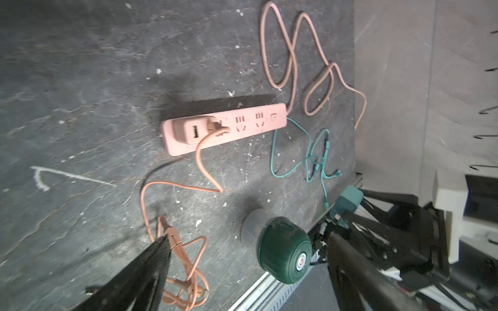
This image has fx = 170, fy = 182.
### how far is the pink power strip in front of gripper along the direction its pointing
212 millimeters

